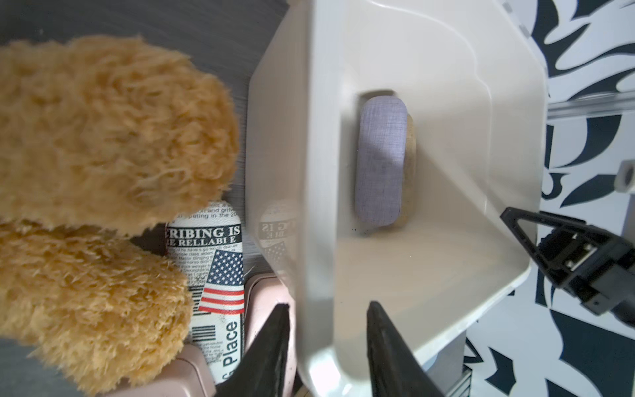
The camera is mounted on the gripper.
> Camera-relative depth: does the lilac case at pixel x=384, y=112 move closer or farther to get to the tan plush toy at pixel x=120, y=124?
Closer.
> In comparison with the tan plush toy, is the lilac case at pixel x=384, y=112 positioned left or right in the photo?
Right.
> Given a 91 millimeters finger opening, is the lilac case at pixel x=384, y=112 too wide?
No.
